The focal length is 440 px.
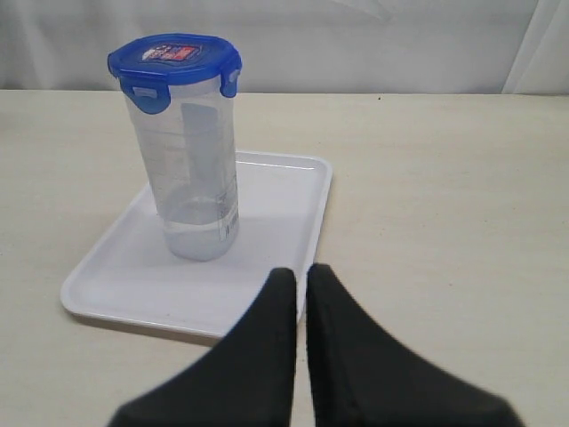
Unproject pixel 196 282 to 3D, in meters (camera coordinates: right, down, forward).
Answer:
(-0.074, 0.073, 0.371)

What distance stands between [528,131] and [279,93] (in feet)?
1.19

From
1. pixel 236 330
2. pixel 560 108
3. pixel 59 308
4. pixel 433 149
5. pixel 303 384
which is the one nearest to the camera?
pixel 236 330

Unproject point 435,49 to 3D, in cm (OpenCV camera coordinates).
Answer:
(22.7, -22.0, 66.3)

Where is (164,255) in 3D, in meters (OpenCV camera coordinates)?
(-0.108, 0.054, 0.398)

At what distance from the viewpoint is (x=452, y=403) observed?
5.4cm

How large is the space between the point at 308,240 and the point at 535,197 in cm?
25.6

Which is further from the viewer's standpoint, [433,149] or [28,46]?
[28,46]

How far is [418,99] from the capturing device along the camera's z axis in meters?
0.69

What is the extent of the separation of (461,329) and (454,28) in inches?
18.77

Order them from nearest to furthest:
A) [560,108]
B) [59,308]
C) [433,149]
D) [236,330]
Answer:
[236,330], [59,308], [433,149], [560,108]

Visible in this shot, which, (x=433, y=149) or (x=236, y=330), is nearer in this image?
(x=236, y=330)

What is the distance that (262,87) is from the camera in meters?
0.71

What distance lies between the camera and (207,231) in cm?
37.2

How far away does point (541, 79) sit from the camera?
0.68m

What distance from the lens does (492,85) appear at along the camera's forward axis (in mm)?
694

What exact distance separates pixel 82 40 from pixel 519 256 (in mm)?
649

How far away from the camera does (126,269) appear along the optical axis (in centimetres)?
38.3

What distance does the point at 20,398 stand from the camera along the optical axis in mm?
289

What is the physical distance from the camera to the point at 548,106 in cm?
66.5

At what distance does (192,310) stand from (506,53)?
1.952 ft

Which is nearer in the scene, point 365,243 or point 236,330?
point 236,330

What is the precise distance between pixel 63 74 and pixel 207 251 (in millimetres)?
490
